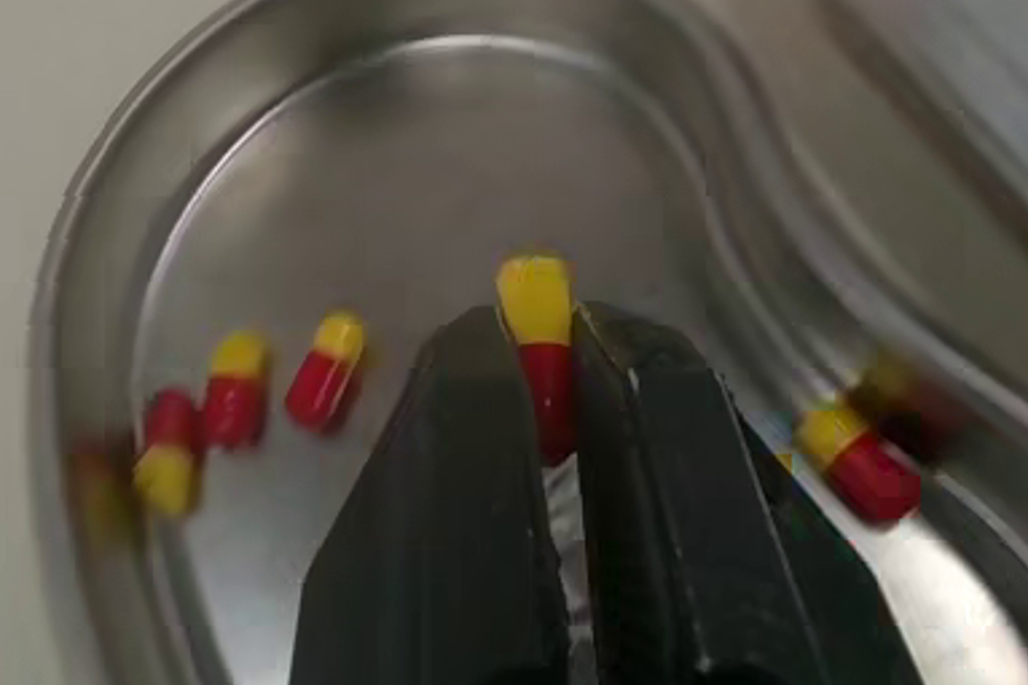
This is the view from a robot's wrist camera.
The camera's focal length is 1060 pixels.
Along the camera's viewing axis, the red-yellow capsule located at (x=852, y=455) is 13.9 cm out.
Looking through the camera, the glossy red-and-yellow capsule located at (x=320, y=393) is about 15.6 cm away.
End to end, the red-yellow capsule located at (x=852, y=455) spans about 1.7 cm.
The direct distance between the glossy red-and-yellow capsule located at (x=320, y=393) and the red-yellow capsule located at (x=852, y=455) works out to 7.5 cm.
